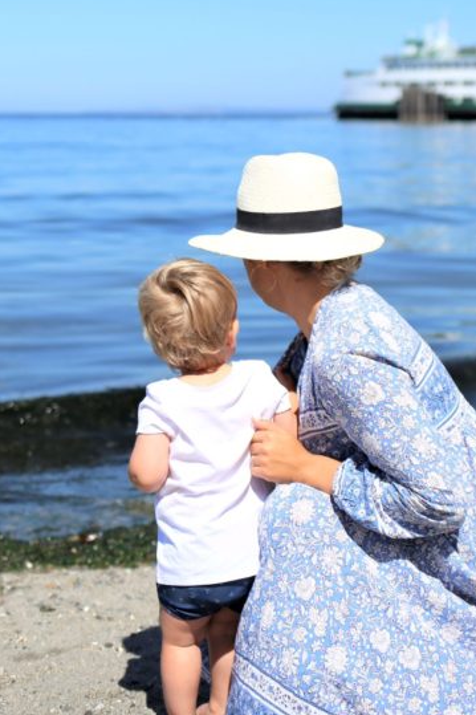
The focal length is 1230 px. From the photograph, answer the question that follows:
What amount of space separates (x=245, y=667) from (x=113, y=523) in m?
2.73

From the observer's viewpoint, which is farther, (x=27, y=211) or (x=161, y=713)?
(x=27, y=211)

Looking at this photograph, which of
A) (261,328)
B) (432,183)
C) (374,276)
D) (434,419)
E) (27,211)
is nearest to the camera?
(434,419)

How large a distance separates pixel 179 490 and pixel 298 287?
2.07 feet

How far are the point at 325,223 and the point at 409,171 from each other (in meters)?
32.9

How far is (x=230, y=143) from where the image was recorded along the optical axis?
5276 centimetres

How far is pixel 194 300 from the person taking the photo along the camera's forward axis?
3.06 meters

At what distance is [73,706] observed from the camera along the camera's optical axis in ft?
12.0

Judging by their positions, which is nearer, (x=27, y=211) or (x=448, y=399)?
(x=448, y=399)

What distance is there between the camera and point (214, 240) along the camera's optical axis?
3.17m

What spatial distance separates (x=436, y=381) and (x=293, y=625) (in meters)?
0.69

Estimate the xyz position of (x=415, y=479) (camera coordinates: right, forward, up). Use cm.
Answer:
(40, 278, -27)

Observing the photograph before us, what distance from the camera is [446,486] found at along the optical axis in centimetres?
278

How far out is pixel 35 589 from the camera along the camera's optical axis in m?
4.66

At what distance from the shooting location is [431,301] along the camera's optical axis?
12.6m

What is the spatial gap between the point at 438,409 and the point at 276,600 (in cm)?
62

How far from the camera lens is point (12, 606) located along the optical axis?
175 inches

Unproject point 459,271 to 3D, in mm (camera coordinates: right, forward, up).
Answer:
(2688, 14803, 1046)

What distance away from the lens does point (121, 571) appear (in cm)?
494

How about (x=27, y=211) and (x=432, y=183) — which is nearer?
(x=27, y=211)

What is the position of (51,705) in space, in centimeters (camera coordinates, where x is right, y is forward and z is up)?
(-54, 364, -100)

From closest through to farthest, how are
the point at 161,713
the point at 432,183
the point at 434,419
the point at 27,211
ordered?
1. the point at 434,419
2. the point at 161,713
3. the point at 27,211
4. the point at 432,183

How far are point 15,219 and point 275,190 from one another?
1681cm
